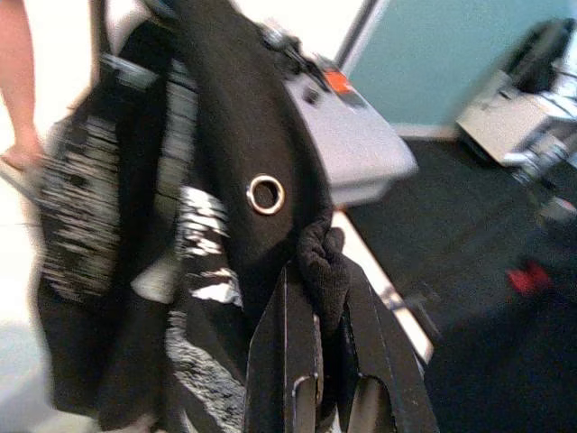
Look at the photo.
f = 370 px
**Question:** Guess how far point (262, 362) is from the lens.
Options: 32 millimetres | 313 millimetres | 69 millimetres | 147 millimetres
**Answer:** 69 millimetres

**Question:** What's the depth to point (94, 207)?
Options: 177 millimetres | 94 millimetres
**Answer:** 177 millimetres

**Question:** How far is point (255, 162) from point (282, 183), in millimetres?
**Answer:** 10 millimetres

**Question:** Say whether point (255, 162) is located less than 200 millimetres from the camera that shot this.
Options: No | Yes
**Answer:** Yes

